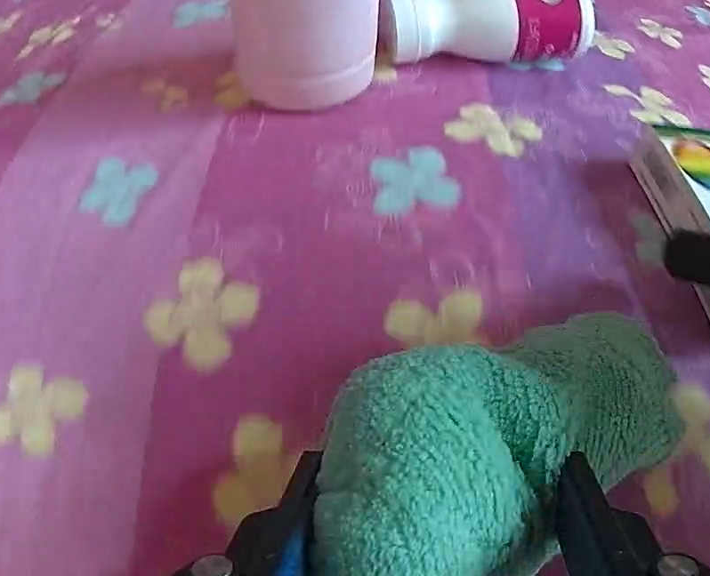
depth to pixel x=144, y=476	6.0 in
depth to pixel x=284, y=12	8.1 in
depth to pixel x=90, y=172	9.0 in
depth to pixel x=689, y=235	6.6 in
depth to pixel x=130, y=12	12.7 in
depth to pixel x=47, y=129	9.8 in
